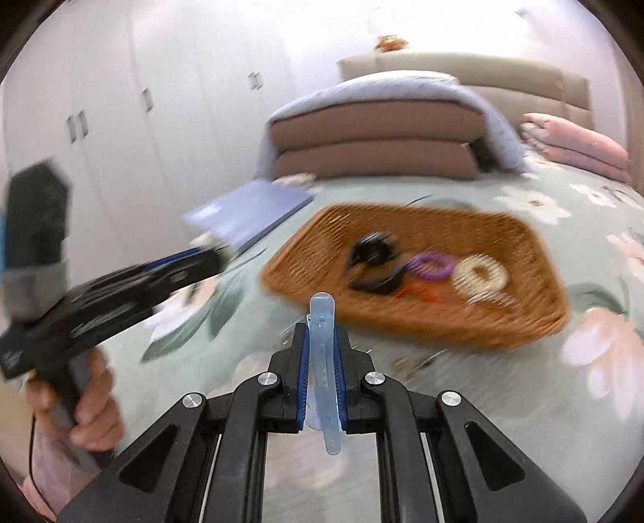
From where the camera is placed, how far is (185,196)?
3.653 ft

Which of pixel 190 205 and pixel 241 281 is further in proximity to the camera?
pixel 190 205

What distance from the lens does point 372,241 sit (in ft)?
0.84

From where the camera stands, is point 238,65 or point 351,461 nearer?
point 351,461

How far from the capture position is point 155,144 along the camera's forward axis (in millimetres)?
887

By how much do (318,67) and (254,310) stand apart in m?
2.07

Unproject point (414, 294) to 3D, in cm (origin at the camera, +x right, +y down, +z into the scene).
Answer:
(9.3, 2.6, 23.1)

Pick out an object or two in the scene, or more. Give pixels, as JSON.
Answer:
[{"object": "pale blue translucent clip", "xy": [325, 369]}]

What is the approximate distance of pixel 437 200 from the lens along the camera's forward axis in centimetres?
45.6

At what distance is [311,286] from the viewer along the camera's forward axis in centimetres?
28.7

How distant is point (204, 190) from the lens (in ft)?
3.98

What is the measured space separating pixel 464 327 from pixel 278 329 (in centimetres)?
18.7

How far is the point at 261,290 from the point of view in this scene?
32.5 cm

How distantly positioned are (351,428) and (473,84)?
5.934ft

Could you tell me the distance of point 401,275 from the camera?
236mm

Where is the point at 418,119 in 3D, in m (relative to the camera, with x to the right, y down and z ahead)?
(0.251, -0.383, 0.517)

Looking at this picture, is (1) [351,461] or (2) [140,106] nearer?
(1) [351,461]

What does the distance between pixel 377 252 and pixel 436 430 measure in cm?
21.5
